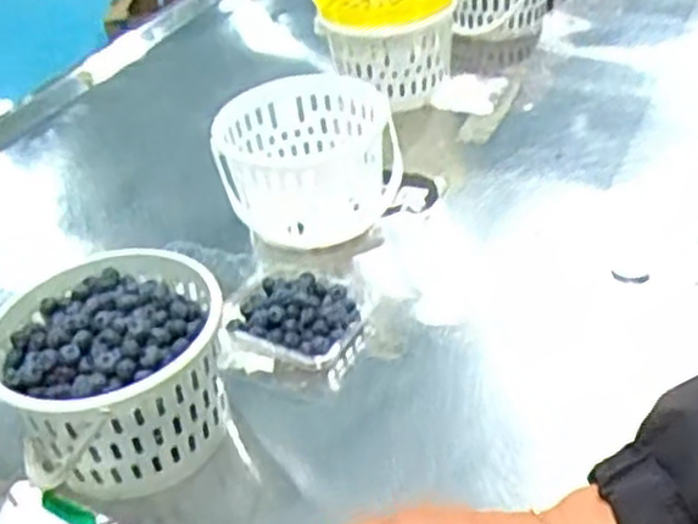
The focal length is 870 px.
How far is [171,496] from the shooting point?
0.672 metres

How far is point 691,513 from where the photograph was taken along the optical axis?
0.375 meters

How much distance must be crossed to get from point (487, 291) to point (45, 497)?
645 millimetres

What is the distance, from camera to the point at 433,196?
3.235ft

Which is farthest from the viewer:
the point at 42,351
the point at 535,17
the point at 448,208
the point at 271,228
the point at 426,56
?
the point at 535,17

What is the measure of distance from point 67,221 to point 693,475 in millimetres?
1603

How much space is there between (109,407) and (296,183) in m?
0.330

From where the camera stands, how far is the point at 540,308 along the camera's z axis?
1.250m

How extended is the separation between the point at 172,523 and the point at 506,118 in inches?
27.40

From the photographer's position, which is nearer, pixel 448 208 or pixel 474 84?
pixel 448 208

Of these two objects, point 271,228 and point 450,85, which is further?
point 450,85

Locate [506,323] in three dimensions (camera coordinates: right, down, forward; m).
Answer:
(0.220, 0.086, 1.209)

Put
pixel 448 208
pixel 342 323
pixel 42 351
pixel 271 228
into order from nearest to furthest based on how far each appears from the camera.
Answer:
pixel 42 351, pixel 342 323, pixel 271 228, pixel 448 208

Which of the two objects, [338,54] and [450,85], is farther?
[450,85]

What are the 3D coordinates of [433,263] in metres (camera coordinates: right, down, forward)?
(0.100, 0.002, 1.026)

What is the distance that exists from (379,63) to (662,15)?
626 mm

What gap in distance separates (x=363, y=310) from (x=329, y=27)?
1.138 ft

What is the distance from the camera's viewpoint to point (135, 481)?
0.663 metres

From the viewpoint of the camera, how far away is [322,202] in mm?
905

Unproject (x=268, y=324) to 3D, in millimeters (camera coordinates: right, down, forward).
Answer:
(-72, 56, 777)

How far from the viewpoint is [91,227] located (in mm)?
1768

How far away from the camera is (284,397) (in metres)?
0.752

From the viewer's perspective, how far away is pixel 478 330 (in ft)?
3.803
